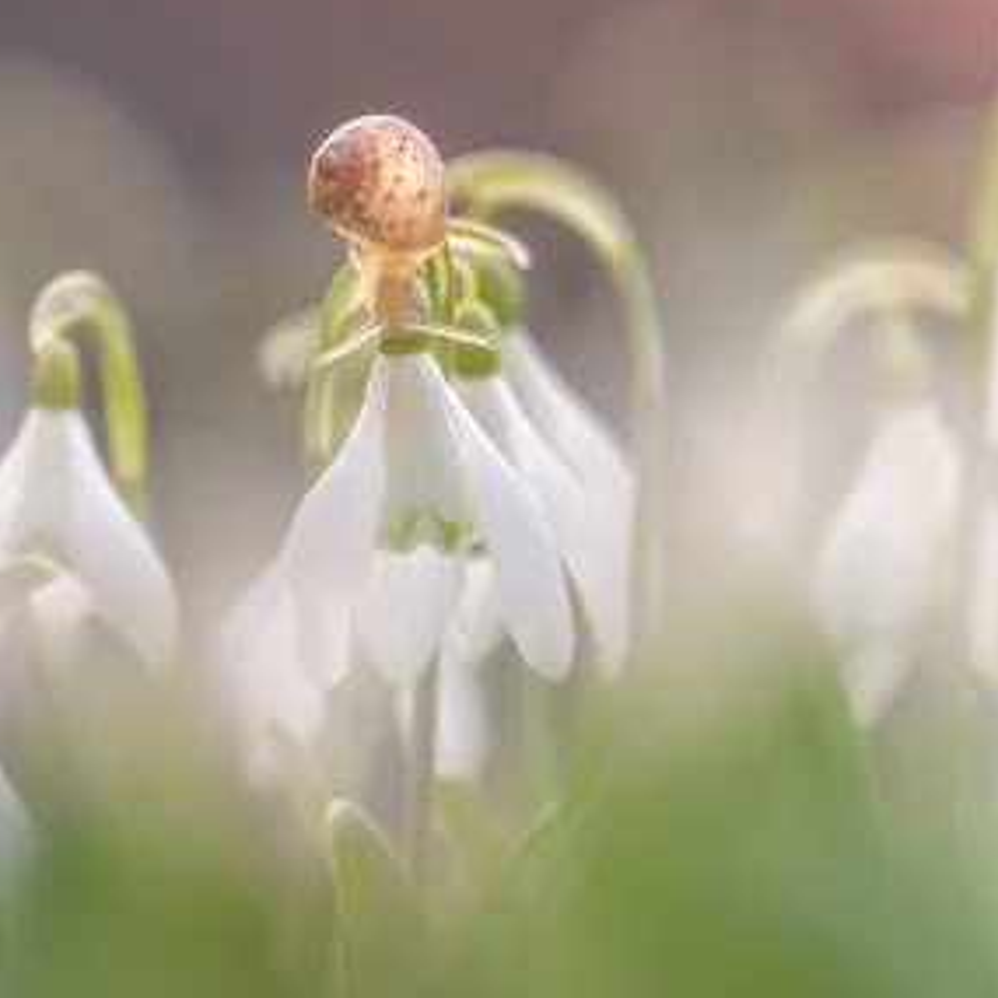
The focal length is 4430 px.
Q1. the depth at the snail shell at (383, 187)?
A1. ~24.9 centimetres

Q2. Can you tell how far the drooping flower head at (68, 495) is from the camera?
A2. ~29.3 centimetres

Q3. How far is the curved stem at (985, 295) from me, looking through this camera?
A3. ~28.7 centimetres

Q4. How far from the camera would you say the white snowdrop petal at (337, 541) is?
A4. ~26.9 centimetres

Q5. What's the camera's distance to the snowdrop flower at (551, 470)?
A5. ~28.7 centimetres

